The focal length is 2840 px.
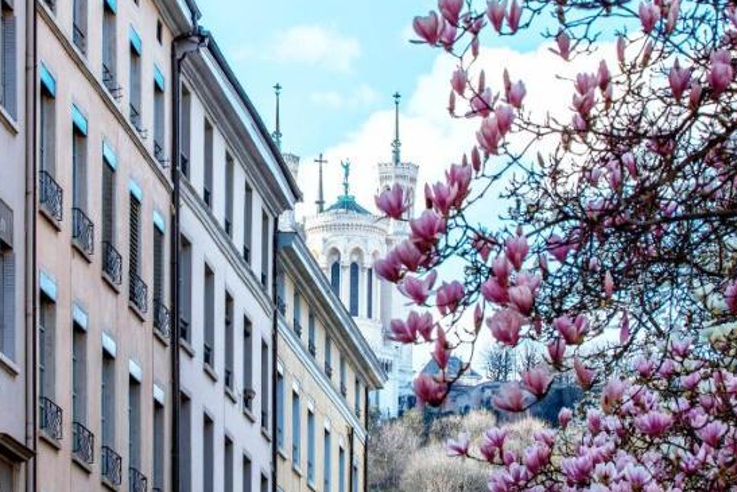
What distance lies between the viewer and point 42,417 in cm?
3831

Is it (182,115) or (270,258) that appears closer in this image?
(182,115)

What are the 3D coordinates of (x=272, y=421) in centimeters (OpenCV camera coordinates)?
(-208, 381, 6178)

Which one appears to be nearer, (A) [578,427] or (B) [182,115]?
(A) [578,427]

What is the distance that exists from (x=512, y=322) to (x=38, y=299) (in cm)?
2769

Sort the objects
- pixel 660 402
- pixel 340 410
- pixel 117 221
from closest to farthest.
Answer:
1. pixel 660 402
2. pixel 117 221
3. pixel 340 410

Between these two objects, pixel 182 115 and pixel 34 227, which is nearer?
pixel 34 227

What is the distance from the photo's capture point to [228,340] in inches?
2198

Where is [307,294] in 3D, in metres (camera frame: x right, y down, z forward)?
(-1.48, 1.18, 69.17)

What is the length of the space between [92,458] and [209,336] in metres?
12.0

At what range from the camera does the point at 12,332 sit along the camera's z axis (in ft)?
122

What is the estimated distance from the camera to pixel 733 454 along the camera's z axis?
14.5 metres

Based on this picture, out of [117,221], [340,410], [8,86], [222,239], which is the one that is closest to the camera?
[8,86]

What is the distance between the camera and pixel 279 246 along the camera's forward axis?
6424 cm

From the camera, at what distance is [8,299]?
37037 mm

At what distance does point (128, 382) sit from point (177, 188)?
5.76m

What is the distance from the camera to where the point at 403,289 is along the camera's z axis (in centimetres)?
1158

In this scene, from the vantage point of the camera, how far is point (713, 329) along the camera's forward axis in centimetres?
1413

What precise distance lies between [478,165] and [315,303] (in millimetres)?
59417

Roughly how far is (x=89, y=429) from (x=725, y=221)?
30.6 m

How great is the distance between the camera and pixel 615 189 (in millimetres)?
11983

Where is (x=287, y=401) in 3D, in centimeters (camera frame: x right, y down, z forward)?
(-186, 356, 6522)

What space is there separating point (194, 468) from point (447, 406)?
38.2m
